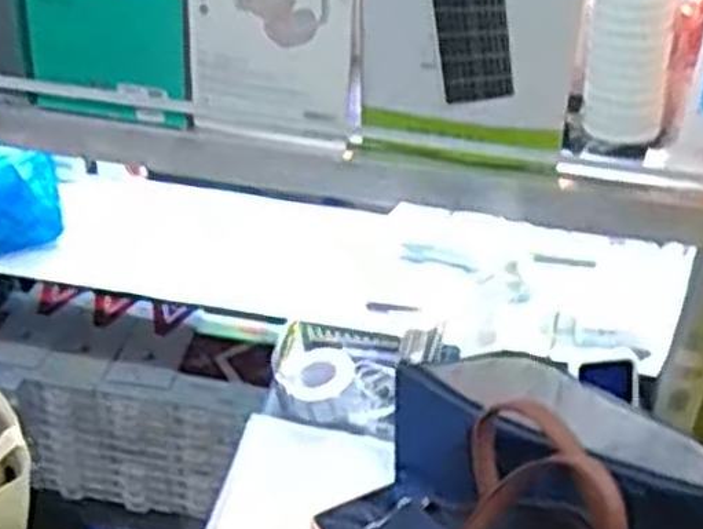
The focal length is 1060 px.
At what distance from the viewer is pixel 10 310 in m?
1.63

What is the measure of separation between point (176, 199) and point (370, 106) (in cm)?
42.0

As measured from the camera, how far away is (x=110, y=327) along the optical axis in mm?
1572

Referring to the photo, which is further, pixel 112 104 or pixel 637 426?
pixel 112 104

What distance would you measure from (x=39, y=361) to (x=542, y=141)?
80.3 cm

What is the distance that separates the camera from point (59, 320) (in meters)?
1.57

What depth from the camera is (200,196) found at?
1423 millimetres

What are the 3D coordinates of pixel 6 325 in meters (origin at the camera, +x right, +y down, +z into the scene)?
(-0.501, 0.089, 1.563)

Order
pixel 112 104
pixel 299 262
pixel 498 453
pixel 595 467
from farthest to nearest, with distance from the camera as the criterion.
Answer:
1. pixel 299 262
2. pixel 112 104
3. pixel 498 453
4. pixel 595 467

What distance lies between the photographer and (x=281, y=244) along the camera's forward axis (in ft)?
4.62

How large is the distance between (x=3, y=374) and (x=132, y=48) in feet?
1.87

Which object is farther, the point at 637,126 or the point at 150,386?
the point at 150,386

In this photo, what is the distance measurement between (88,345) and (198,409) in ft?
0.69

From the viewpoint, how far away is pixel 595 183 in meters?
1.11

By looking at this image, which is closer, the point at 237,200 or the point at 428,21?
the point at 428,21

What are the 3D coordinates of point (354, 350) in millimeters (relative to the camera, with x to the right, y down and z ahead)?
(4, 99, 1220)

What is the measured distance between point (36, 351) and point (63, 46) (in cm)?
54.9

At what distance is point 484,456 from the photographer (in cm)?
90.0

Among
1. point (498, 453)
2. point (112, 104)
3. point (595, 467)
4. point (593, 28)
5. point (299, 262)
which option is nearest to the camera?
point (595, 467)

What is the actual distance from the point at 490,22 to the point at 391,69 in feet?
0.37

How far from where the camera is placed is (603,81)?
104.8 cm

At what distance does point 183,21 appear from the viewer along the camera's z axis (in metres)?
1.09

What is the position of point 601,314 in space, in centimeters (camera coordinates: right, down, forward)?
(33.0, 6.6, 137.9)
